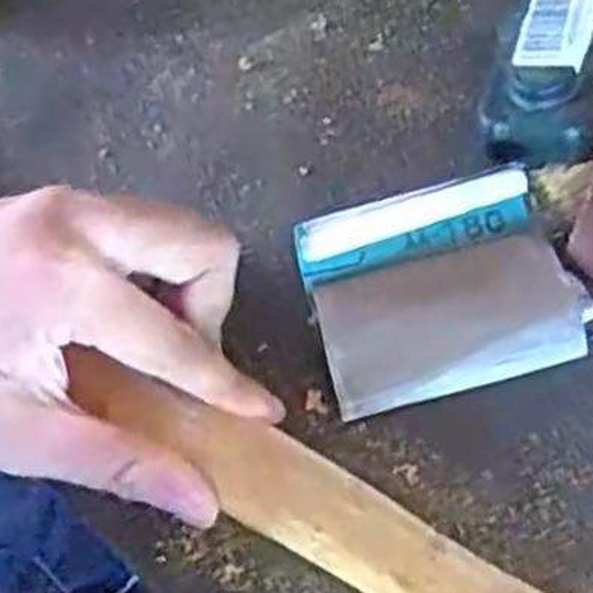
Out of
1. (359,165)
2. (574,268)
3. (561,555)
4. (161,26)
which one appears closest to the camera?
(561,555)

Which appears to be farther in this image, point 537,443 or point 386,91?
point 386,91

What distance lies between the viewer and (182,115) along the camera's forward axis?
41.5 centimetres

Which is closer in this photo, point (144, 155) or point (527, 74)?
point (527, 74)

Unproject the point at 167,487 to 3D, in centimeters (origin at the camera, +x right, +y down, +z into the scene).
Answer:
(-4.0, 5.9, 31.4)

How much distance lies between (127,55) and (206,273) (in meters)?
0.151

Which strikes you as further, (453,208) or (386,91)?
(386,91)

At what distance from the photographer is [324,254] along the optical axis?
0.361 meters

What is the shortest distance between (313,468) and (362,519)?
0.023 meters

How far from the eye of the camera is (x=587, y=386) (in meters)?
0.341

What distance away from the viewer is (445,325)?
348 millimetres

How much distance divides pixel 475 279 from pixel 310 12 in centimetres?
15.4

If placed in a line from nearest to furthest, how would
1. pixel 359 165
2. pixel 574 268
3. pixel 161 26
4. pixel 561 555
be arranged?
pixel 561 555 < pixel 574 268 < pixel 359 165 < pixel 161 26

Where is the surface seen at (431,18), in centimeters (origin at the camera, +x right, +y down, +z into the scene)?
(5.9, -12.2, 43.3)

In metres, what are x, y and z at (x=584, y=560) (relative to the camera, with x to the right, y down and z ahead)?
(0.093, 0.086, 0.316)

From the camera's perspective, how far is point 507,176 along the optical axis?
1.200 ft

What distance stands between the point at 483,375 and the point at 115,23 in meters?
0.229

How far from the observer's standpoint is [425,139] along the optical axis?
399 mm

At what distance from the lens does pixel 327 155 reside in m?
0.401

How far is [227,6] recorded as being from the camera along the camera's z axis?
17.39 inches

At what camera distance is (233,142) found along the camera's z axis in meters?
0.407

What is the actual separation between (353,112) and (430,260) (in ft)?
0.266
